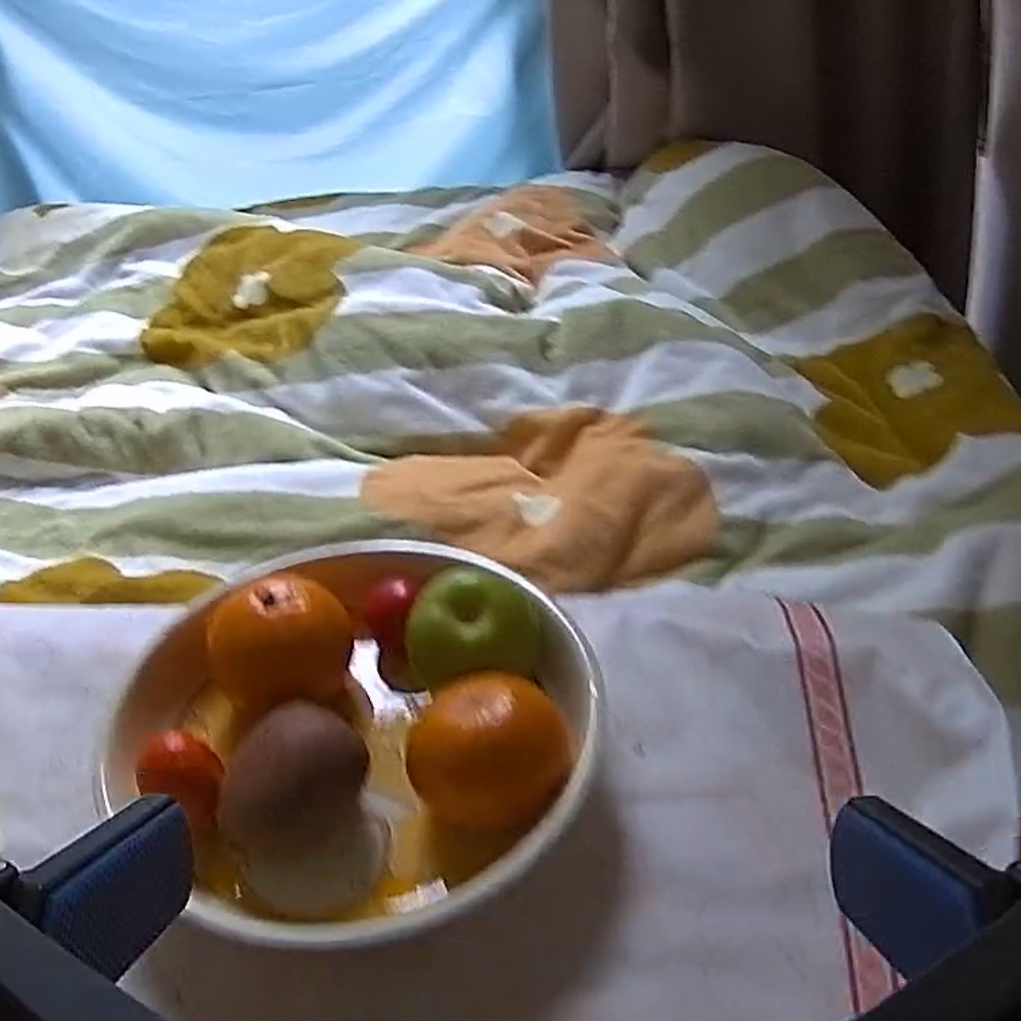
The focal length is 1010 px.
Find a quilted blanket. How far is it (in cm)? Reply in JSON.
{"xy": [689, 368], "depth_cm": 86.9}
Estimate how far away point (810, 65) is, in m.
1.147
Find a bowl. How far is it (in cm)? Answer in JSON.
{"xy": [170, 678], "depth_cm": 41.6}
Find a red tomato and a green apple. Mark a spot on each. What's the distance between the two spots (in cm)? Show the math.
Red tomato: at (178, 763), depth ≈ 35.6 cm
Green apple: at (472, 617), depth ≈ 39.1 cm
Difference across the image ≈ 12.1 cm
Depth difference = 39.1 − 35.6 = 3.5 cm
Total distance = √(difference across the image² + depth difference²) = √(12.1² + 3.5²) = 12.6 cm
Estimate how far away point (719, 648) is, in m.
0.429
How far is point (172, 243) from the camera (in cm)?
116.4
